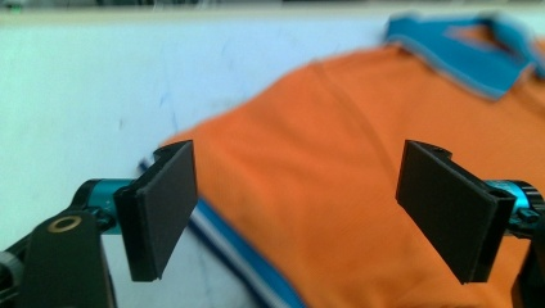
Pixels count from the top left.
**Question:** Need depth of pixel (320,66) from the camera. Measure in cm. Roughly is fine. Return JSON.
**Answer:** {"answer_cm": 24}

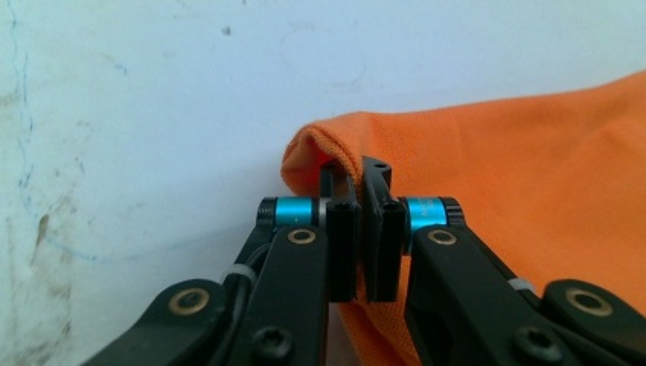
**Question:** Need depth of pixel (290,96) from the camera. Measure in cm. Roughly is fine. Return JSON.
**Answer:** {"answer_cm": 16}

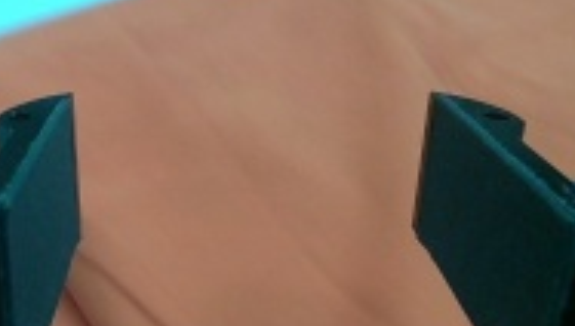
**Question:** Need depth of pixel (192,182) from the camera. Measure in cm. Roughly is fine. Return JSON.
**Answer:** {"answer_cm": 21}

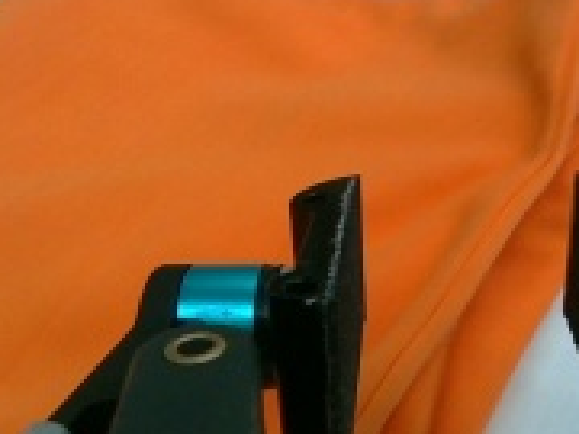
**Question:** Need depth of pixel (4,207) from the camera. Measure in cm. Roughly is fine. Return JSON.
**Answer:** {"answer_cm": 21}

